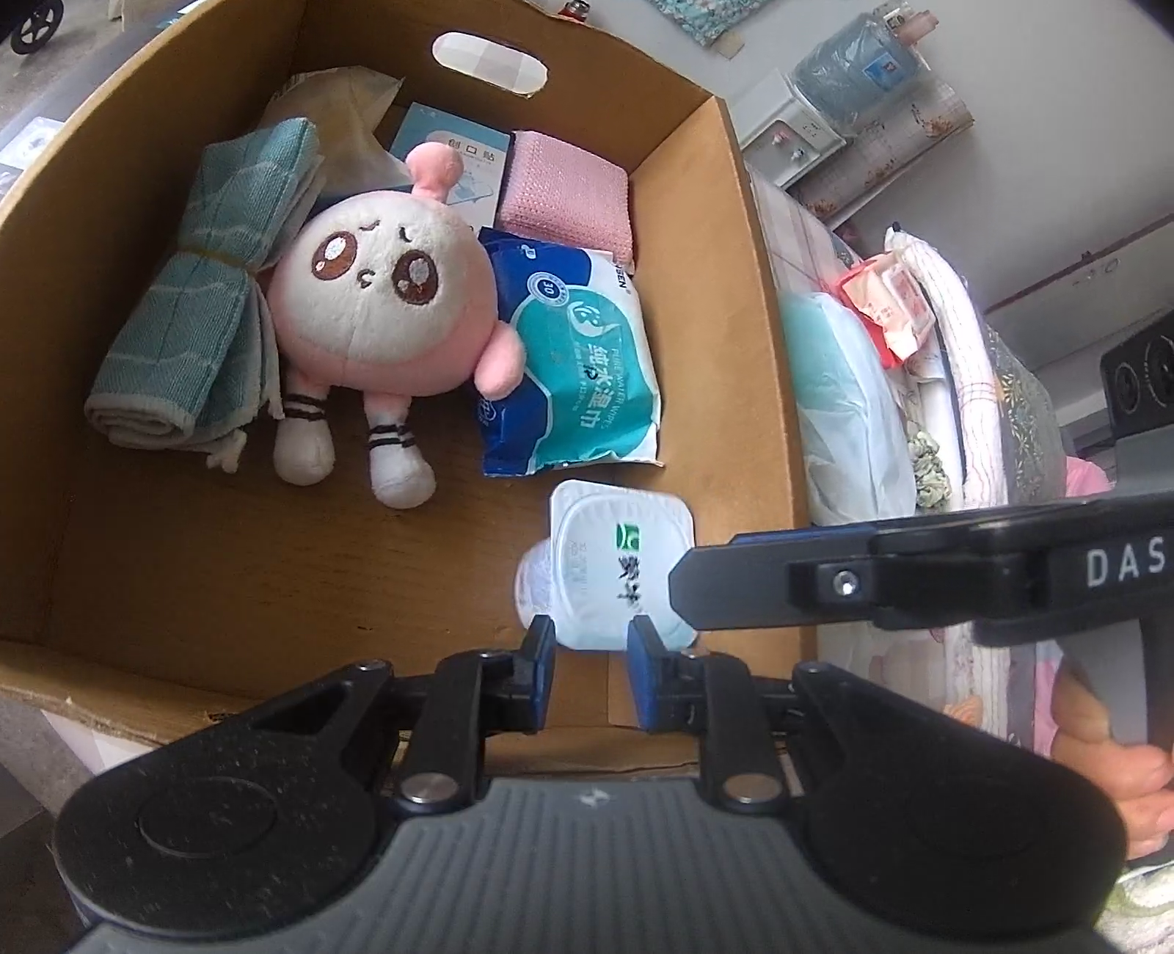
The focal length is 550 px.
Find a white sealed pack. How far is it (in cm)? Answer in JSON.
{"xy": [624, 547], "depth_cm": 20.4}
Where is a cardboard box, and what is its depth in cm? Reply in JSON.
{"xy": [764, 309], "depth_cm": 21.3}
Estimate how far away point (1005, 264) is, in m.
1.683
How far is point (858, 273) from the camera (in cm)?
49.0
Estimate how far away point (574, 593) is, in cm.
19.1
